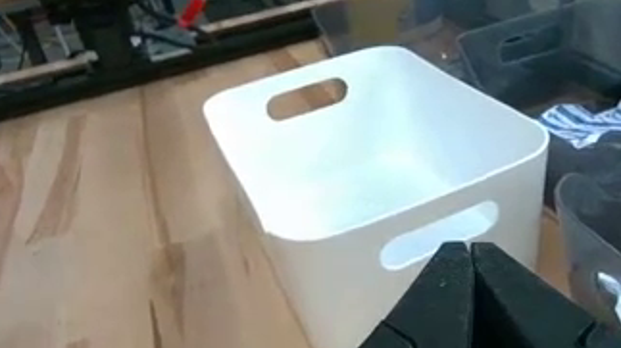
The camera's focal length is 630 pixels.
Looking at this photo, what's the depth of the spot at (118, 298)?
379 mm

Report the depth value at the spot at (404, 72).
409 mm

Is the spot at (141, 83) in excess of 500 mm from the lens?
Yes

